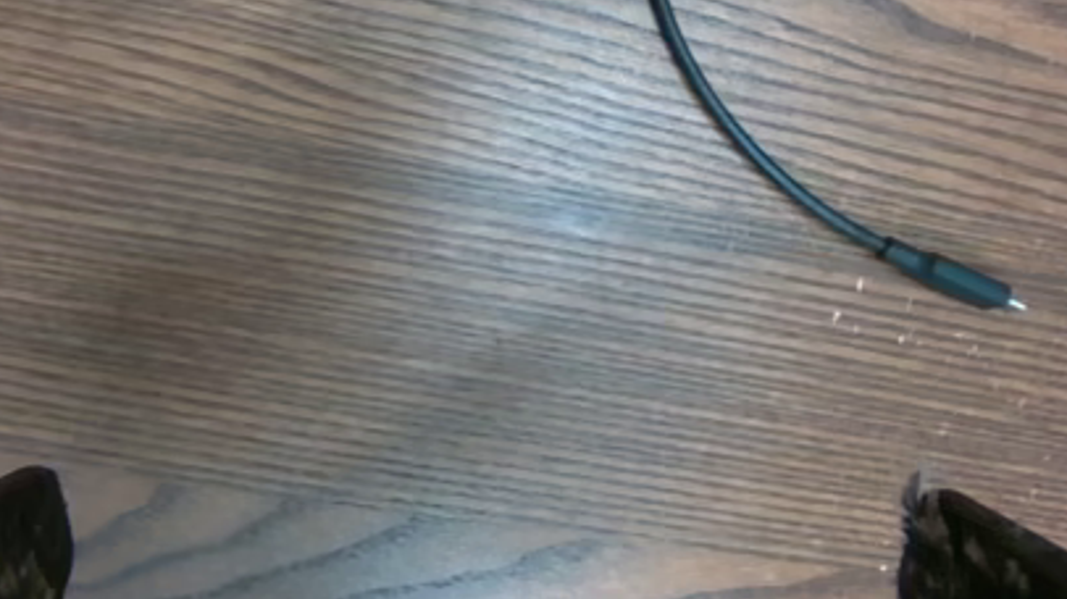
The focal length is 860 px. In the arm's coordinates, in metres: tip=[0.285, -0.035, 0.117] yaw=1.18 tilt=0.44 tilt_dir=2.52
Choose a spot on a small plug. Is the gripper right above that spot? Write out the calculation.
Small plug: pixel (944, 274)
Where the gripper would land: (443, 340)
Offset right in the image ≈ 0.134 m
Offset up in the image ≈ 0.018 m
Image right, in the arm's axes = (cos(yaw), sin(yaw)) = (cos(1.18), sin(1.18)) = (0.381, 0.925)
Image up, in the arm's axes = (-sin(yaw), cos(yaw)) = (-0.925, 0.381)
Move = offset right * image right + offset up * image up = 0.134 * (0.381, 0.925) + 0.018 * (-0.925, 0.381) = (0.034, 0.131) m
Goal = tip + move = (0.285, -0.035) + (0.034, 0.131) = (0.319, 0.096) m
Distance to move = sqrt(0.034^2 + 0.131^2) = 0.135 m
Lined up (within 0.02 m)? 0.135 >= 0.02, so no
